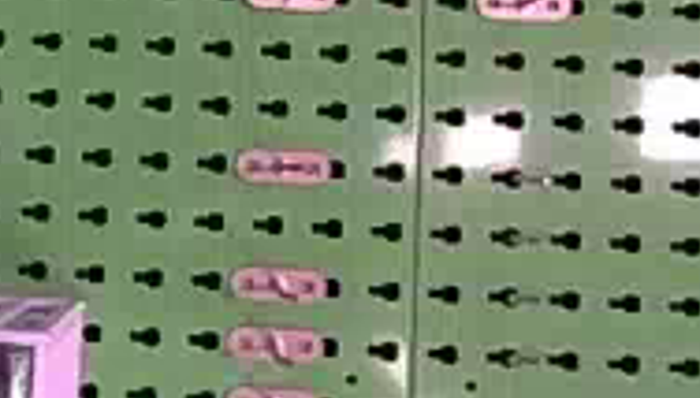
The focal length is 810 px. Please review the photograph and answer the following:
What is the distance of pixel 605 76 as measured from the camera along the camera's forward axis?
73.7 centimetres

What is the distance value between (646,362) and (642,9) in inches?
11.95

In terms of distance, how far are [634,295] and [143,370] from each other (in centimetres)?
41.7

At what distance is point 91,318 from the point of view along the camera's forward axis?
2.203ft

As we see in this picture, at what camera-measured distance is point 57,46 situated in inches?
27.04

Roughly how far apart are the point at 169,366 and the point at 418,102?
1.018 ft

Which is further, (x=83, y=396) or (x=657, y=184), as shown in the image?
(x=657, y=184)

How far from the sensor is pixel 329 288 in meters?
0.734

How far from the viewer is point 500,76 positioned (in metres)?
0.722

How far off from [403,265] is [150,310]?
0.218 meters

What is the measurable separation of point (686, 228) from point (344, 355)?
1.004 feet

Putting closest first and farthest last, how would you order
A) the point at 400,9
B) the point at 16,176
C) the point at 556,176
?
the point at 16,176 < the point at 400,9 < the point at 556,176

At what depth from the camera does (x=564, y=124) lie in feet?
2.489

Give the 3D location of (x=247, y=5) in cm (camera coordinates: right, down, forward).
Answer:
(-8.8, -16.8, 68.6)

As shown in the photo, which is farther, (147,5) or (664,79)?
(664,79)

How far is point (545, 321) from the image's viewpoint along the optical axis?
2.413ft

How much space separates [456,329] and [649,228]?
0.601ft

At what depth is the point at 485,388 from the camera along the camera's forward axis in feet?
2.394

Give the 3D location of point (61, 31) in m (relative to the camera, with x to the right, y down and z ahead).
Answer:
(-0.249, -0.145, 0.659)

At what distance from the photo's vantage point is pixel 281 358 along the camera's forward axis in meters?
0.702

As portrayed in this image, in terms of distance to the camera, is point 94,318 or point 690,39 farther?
point 690,39

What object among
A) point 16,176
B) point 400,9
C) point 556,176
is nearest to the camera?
point 16,176

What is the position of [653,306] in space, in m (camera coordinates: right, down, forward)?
(0.245, 0.086, 0.750)
